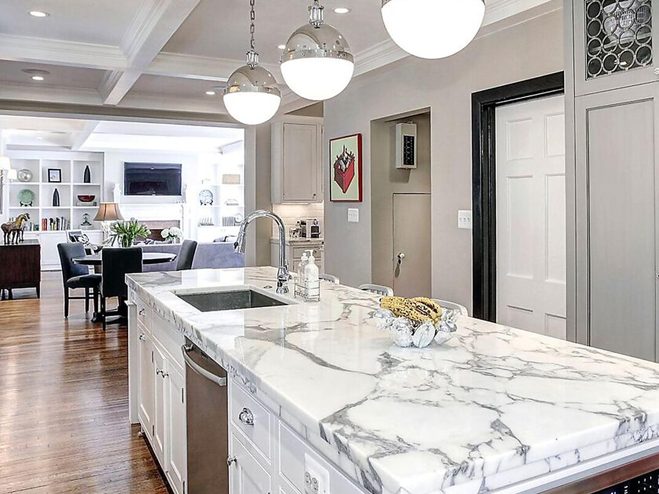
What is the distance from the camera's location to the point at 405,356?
1.70 meters

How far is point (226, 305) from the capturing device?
3334mm

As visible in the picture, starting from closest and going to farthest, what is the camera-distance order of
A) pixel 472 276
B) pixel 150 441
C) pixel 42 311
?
pixel 150 441, pixel 472 276, pixel 42 311

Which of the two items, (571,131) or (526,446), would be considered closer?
(526,446)

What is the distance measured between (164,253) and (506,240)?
627 centimetres

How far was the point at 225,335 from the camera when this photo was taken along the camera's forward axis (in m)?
2.00

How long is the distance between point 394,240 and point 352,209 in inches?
19.2

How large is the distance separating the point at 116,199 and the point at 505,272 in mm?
10781

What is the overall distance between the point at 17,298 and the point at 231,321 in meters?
8.70

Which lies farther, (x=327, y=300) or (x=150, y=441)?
(x=150, y=441)

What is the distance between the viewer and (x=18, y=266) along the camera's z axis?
31.6 feet

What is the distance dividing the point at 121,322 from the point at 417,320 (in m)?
6.48

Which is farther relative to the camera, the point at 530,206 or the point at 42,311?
the point at 42,311

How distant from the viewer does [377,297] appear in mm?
2807

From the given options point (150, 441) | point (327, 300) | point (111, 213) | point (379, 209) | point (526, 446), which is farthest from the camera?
point (111, 213)

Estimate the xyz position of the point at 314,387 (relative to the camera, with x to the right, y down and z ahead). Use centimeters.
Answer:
(-3, 31, 141)

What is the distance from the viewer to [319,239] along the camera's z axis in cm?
761

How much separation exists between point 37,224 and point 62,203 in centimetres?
62

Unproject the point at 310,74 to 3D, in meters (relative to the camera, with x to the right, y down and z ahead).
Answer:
(-0.07, -0.70, 2.58)

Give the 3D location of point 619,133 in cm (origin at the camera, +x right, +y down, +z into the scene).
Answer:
(129, -51, 272)

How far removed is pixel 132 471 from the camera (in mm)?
3192

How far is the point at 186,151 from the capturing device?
538 inches

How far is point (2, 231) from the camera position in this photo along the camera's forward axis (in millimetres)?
10643
